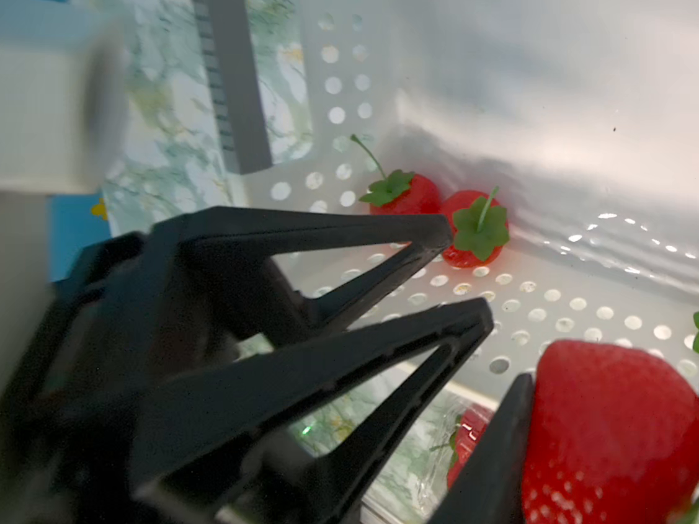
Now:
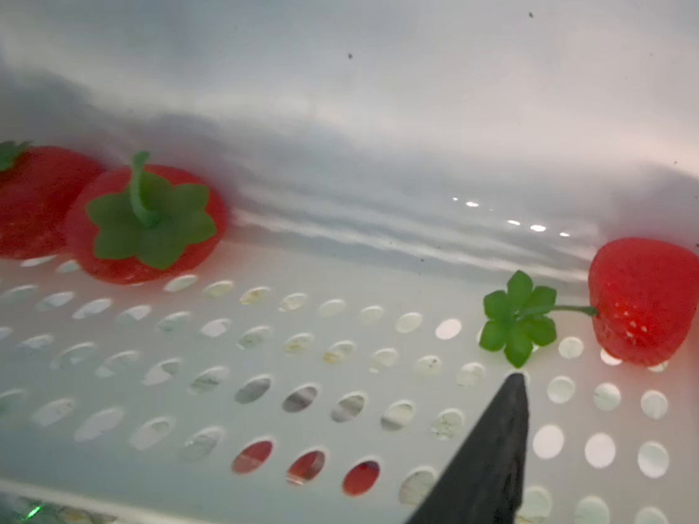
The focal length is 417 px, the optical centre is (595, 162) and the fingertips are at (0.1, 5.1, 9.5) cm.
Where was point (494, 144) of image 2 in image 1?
out of view
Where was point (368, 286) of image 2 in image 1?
[600, 292]
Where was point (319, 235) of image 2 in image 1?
[564, 250]
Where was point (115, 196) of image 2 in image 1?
[467, 211]
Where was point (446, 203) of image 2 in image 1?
[665, 238]
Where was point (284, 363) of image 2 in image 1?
[558, 336]
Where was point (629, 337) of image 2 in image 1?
out of view
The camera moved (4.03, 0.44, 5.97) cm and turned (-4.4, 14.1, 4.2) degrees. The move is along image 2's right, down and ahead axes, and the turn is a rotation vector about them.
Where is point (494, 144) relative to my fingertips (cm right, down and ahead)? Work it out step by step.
Match in image 1: out of view, so can't triangulate
Depth ≈ 14.7 cm
Right of the camera = (x − centre x) × depth / focal length = (494 − 595) × 14.7 / 417 = -3.6 cm
Down from the camera = (y − centre y) × depth / focal length = (144 − 162) × 14.7 / 417 = -0.6 cm
Offset = (right, down, depth) − fingertips = (-3.6, -0.6, 14.7) − (0.1, 5.1, 9.5) = (-3.7, -5.7, 5.2) cm
Would the fingertips close on that exact spot? no
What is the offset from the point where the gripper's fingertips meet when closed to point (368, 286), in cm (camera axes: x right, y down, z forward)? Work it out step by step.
Match in image 1: (600, 292)
Lens distortion: small
Corrected for the turn = (600, 292) rotated by (4.4, -14.1, -4.2) degrees = (505, 263)
Shift in x = 505 − 368 = 137 px
Pixels from centre = 505 − 595 = -90 px
Depth = (focal length × move right − pixels from centre × move ahead) / shift = (417 × 4.03 − (-90) × 5.97) / 137 = (1680.51 − (-537.3)) / 137 = 2217.81 / 137 = 16.2 cm
Right of the camera ≈ -8.9 cm
Down from the camera ≈ 4.5 cm
Offset = (right, down, depth) − fingertips = (-8.9, 4.5, 16.2) − (0.1, 5.1, 9.5) = (-9.0, -0.6, 6.7) cm
Would the fingertips close on that exact spot? no
